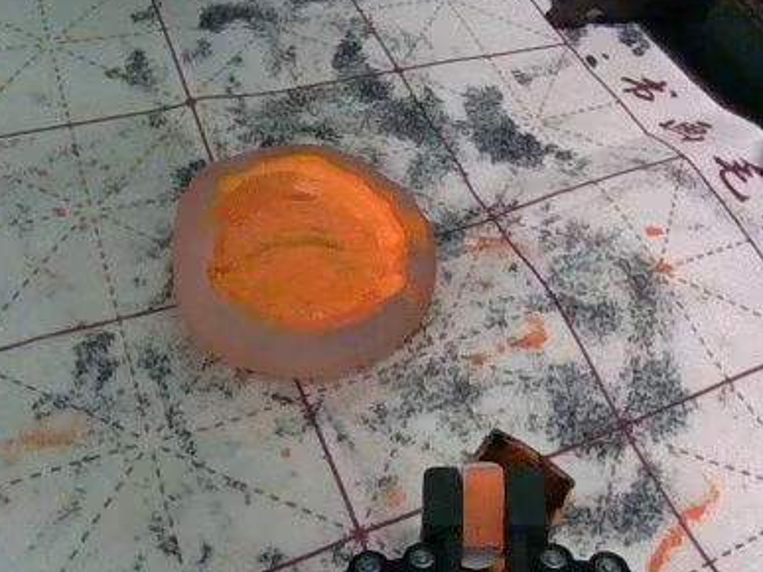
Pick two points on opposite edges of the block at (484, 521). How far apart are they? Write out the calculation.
True size ≈ 2.1 cm
Edge pixels: (484, 462), (484, 569)
Apparent size = 569 − 462 = 107 px
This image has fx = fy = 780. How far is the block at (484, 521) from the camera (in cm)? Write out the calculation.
Distance from the camera = focal length × true size ÷ apparent size = 780 × 2.1 ÷ 107 = 15.3 cm
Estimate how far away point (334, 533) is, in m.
0.23
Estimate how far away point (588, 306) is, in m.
0.29
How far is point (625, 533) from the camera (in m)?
0.24
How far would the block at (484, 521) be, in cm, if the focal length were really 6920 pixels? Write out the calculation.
Distance from the camera = focal length × true size ÷ apparent size = 6920 × 2.1 ÷ 107 = 135.8 cm
